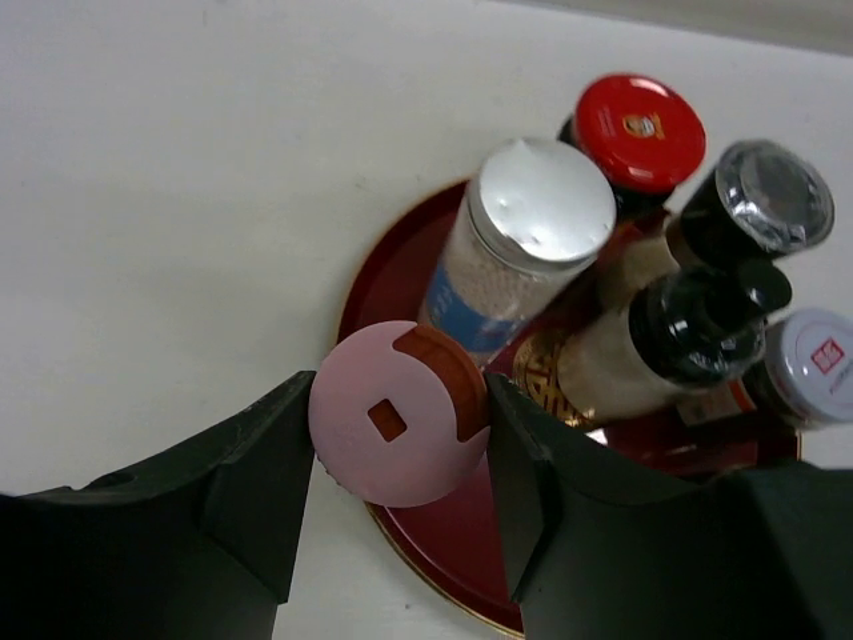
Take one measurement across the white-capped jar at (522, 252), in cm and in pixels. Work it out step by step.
Real span ≈ 5.4 cm
Edges: (460, 207), (565, 284)
Apparent span = sqrt((565 - 460)^2 + (284 - 207)^2) = 130 px
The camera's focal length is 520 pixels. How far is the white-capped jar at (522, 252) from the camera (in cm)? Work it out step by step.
Depth = focal length * real span / apparent span = 520 * 5.4 / 130 = 21.6 cm
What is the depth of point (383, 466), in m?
0.127
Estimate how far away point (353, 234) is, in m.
0.357
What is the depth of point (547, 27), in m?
0.459
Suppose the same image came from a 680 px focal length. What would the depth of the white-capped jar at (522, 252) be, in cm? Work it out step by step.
Depth = focal length * real span / apparent span = 680 * 5.4 / 130 = 28.2 cm
